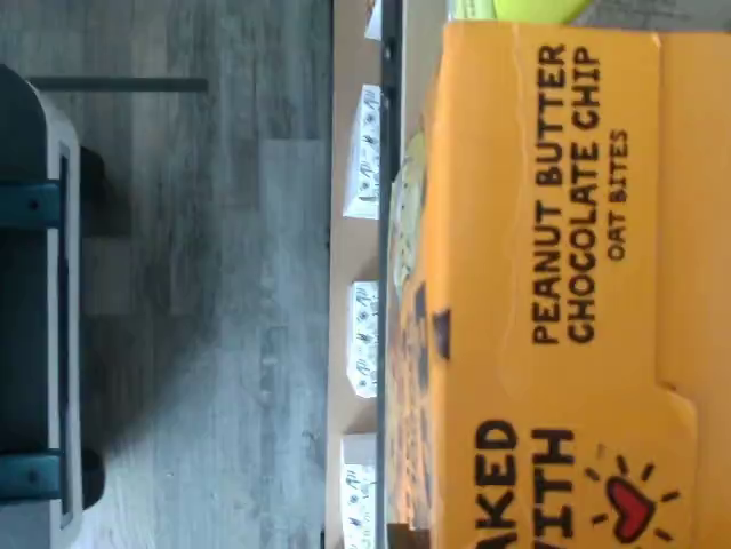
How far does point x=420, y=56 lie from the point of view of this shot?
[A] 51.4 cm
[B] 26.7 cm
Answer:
[B] 26.7 cm
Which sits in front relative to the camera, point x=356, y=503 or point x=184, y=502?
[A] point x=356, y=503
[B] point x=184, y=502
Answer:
[A] point x=356, y=503
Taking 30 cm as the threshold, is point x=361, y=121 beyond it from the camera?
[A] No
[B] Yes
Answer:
[B] Yes
